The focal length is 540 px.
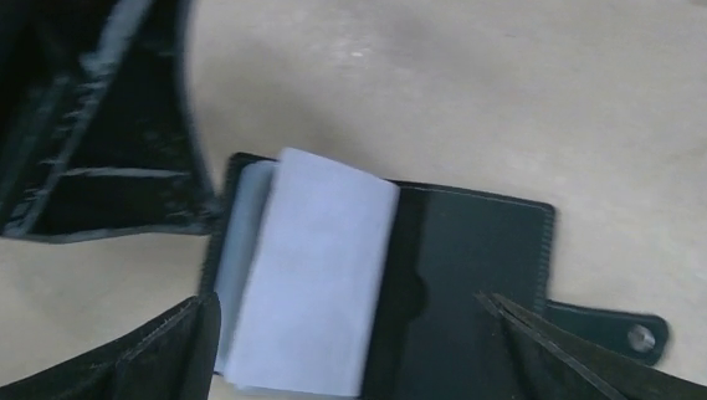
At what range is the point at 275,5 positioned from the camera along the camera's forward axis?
28.4 cm

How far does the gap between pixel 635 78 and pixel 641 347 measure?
129mm

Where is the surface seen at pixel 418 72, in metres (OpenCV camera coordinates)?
(0.033, -0.065, 0.273)

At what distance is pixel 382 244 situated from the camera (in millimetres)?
244

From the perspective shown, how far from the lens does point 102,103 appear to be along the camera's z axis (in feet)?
0.490

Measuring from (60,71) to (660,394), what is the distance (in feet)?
0.449

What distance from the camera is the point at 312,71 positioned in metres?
0.276

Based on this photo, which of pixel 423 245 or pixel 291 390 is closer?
pixel 291 390

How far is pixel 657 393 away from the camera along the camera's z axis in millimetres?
75

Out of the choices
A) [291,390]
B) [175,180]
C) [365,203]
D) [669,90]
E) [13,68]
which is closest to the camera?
[13,68]

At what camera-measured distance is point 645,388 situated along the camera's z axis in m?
0.079

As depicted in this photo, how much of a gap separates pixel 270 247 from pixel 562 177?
0.473 ft

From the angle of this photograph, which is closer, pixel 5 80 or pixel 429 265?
pixel 5 80

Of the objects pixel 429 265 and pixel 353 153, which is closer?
pixel 429 265

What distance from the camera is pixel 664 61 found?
0.266 meters

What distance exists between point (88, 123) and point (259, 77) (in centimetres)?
13.8

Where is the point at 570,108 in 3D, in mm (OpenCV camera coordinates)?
(107, -45, 265)

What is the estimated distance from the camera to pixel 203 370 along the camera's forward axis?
5.24 inches

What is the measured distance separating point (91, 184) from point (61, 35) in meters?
0.047

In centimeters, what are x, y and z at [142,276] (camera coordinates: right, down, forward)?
(-10.3, 3.7, 26.3)

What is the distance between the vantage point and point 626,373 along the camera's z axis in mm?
87

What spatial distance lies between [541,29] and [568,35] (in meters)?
0.014

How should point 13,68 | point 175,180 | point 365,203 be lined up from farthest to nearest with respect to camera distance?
point 365,203 > point 175,180 > point 13,68
